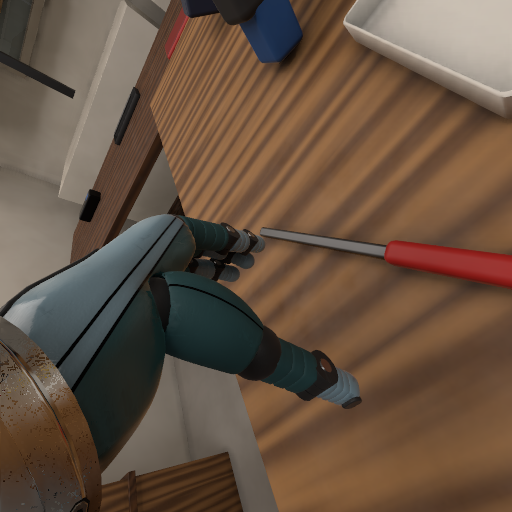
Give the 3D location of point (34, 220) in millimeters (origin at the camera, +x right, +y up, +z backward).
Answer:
(-1850, 296, -2341)

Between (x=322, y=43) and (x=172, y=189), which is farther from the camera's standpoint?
(x=172, y=189)

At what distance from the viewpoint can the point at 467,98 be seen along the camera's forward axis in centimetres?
19.9

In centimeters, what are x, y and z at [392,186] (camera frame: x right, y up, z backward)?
(11.2, 5.7, -23.1)

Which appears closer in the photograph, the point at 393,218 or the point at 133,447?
the point at 393,218

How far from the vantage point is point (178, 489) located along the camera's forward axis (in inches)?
49.57

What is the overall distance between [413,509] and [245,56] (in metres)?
0.603

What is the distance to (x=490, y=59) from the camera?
19.5 cm

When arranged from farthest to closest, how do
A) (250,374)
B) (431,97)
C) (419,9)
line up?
1. (419,9)
2. (431,97)
3. (250,374)

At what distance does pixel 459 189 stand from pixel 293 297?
161mm

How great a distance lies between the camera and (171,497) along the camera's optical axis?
122.3cm

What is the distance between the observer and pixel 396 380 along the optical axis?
0.641 ft

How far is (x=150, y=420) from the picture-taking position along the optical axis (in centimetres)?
175.9

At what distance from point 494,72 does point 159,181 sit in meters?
2.468

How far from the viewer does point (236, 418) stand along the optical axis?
1.529m

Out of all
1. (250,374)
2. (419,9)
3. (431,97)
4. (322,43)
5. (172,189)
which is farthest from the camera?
(172,189)

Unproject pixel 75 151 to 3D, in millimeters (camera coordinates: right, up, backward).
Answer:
(-1300, 752, -2018)

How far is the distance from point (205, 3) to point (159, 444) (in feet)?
6.736

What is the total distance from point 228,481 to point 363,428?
1585 mm

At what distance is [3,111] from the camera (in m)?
2.303

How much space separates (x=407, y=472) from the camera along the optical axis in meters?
0.179

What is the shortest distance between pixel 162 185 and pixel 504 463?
2.570 meters
